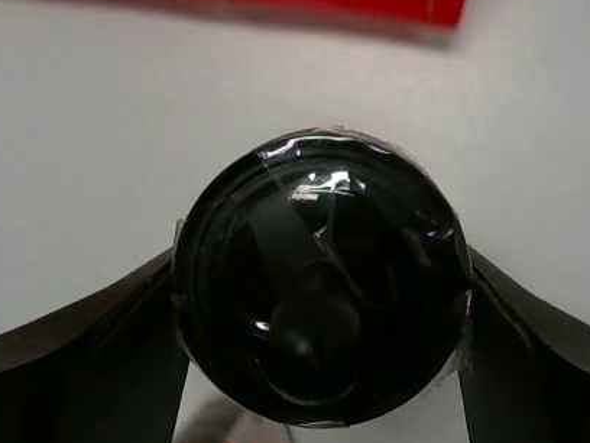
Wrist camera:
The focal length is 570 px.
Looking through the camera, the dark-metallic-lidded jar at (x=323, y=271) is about 4.2 inches away.
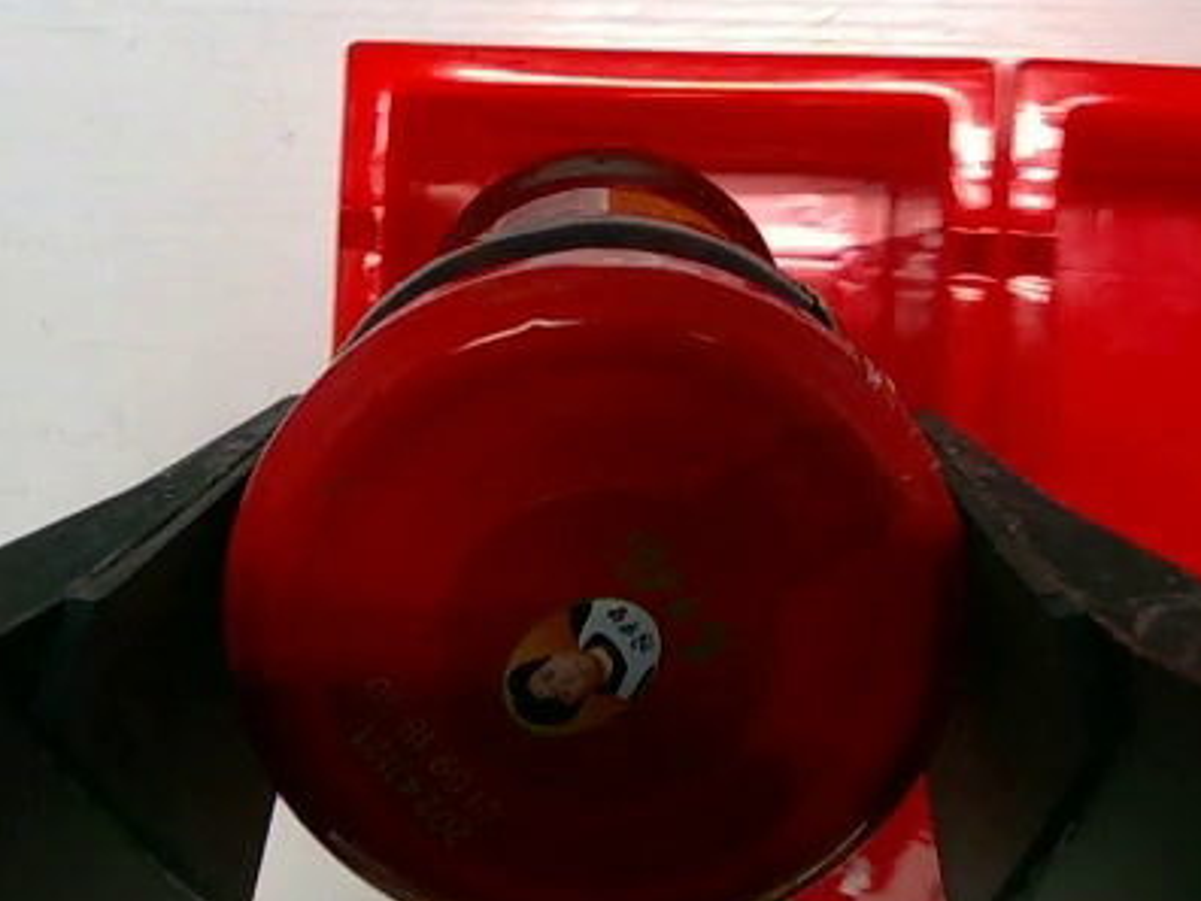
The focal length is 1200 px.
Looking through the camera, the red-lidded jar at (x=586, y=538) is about 3.9 inches away.
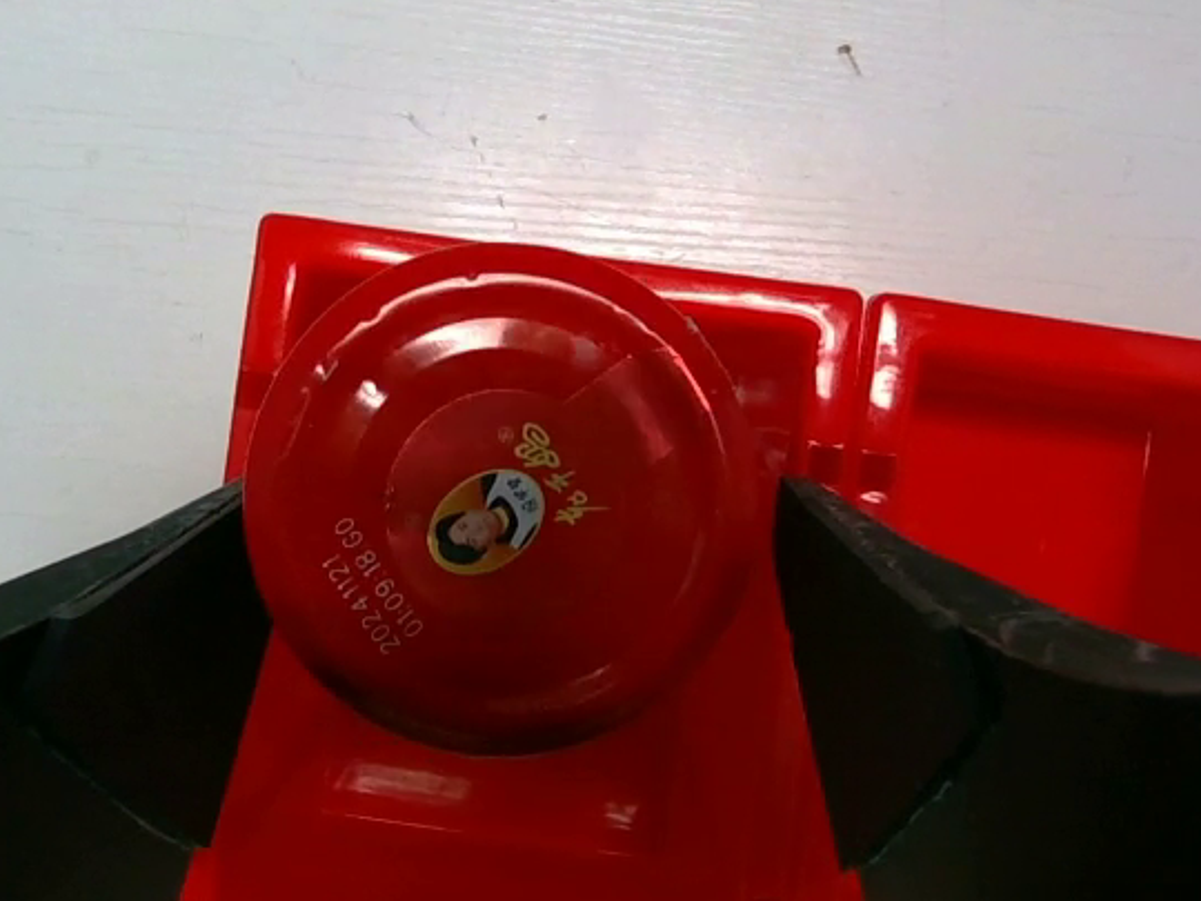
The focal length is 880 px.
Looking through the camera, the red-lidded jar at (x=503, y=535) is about 4.4 inches away.
